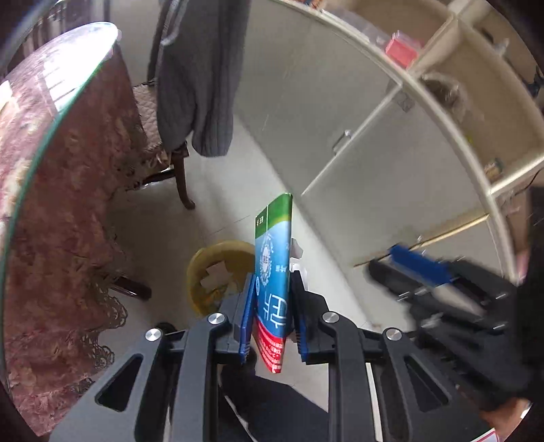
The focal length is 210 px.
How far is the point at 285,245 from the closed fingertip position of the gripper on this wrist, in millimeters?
62

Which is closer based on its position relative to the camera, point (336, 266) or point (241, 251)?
point (241, 251)

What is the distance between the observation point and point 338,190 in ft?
2.544

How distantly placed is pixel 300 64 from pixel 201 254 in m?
0.743

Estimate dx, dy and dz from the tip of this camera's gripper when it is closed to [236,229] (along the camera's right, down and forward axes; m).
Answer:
(-0.162, -0.025, 0.797)

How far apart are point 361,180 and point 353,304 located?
2.126ft

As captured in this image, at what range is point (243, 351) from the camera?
65mm

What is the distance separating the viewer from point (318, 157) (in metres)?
0.781

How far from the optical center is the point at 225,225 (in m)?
0.918

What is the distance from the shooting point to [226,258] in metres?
0.786

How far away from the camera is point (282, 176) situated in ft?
3.508

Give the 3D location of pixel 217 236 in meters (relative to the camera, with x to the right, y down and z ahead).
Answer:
(-0.242, 0.040, 0.892)

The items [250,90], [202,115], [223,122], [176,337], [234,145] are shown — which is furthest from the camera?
[234,145]

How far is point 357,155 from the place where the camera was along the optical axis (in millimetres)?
621

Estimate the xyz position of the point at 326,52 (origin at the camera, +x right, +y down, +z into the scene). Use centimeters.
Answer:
(17.1, -56.2, 48.1)

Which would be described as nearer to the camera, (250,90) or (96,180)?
(96,180)

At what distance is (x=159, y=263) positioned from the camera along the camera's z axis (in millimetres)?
777

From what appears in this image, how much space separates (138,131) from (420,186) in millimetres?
746

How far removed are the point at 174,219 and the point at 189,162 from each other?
319 millimetres

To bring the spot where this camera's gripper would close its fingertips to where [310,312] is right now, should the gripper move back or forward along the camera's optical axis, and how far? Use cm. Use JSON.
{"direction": "back", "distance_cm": 4.8}

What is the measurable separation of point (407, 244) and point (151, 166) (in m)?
0.818

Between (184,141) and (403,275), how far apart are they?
1.874 feet

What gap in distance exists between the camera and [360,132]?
0.563 m

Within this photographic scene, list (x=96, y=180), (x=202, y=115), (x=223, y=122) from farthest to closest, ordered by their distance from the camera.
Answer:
1. (x=223, y=122)
2. (x=202, y=115)
3. (x=96, y=180)

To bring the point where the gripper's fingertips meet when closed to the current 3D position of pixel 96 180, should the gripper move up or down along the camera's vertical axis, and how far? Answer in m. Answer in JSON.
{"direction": "up", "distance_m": 0.100}

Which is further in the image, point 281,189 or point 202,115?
point 281,189

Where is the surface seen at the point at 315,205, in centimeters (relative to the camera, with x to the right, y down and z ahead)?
(19.3, -10.1, 94.2)
